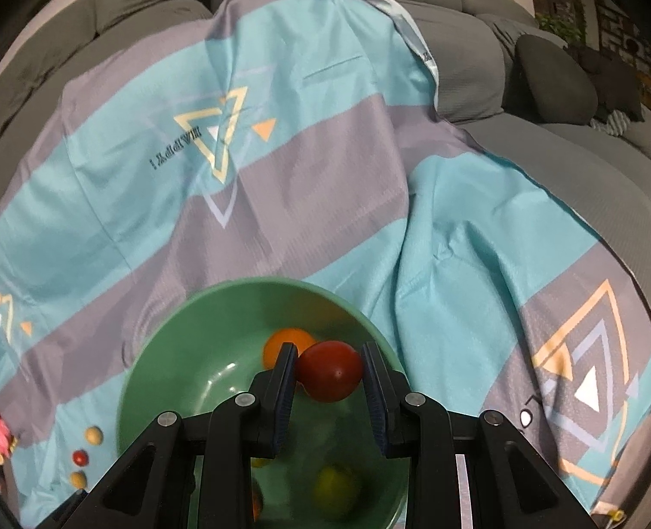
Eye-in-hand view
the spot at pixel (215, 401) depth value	7.6 inches
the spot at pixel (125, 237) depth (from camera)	11.8 inches
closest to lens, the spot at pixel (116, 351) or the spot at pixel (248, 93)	The spot at pixel (116, 351)
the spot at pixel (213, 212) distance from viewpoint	12.4 inches
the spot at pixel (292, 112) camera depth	11.4 inches
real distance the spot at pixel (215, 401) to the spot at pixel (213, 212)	8.9 inches
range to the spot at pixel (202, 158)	12.7 inches
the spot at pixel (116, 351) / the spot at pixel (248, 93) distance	14.3 inches
